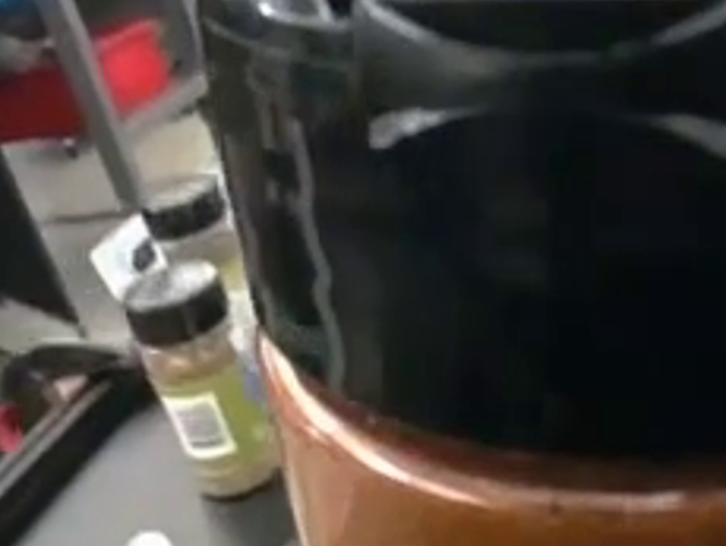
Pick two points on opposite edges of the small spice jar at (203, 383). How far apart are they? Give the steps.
Actual span ≈ 11.1 cm
Edges: (163, 269), (241, 493)
Span in pixels = √((241 − 163)² + (493 − 269)²) = 237 px
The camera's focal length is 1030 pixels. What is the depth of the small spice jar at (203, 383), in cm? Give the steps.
Depth = focal length × actual span / span in pixels = 1030 × 11.1 / 237 = 48.2 cm
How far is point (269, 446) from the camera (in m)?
0.485
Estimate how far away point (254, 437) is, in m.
0.475
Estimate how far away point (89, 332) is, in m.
2.738
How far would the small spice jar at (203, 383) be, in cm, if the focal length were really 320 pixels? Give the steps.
Depth = focal length × actual span / span in pixels = 320 × 11.1 / 237 = 15.0 cm
